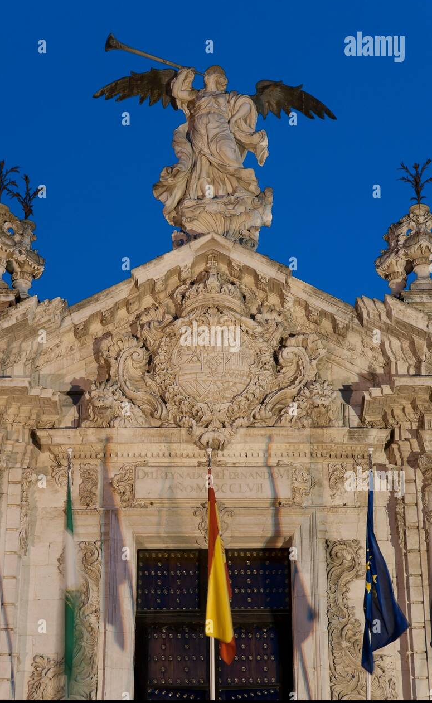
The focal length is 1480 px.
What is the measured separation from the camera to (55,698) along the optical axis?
57.2ft

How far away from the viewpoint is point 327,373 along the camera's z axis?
64.0 feet

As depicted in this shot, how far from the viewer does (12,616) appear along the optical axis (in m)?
17.8

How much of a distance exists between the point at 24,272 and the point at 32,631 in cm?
520

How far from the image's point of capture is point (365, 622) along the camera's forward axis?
1733 centimetres

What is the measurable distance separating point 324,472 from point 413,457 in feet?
3.74

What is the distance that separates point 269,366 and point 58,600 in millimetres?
4040

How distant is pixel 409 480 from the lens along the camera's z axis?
1872 centimetres

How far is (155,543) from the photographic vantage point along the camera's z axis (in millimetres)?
18744

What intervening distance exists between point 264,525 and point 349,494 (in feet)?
3.79

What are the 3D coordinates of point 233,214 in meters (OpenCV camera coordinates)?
(0.24, -1.88, 20.31)

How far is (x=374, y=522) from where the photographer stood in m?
18.6

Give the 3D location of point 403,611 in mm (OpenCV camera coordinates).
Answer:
(2293, 3180, 18048)

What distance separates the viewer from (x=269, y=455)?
18790 millimetres

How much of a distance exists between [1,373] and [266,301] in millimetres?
3685

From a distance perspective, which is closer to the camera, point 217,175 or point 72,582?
point 72,582

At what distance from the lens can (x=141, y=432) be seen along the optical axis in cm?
1885

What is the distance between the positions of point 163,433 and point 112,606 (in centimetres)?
230

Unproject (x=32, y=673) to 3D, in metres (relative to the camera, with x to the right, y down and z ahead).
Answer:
(-2.20, 3.86, 17.63)
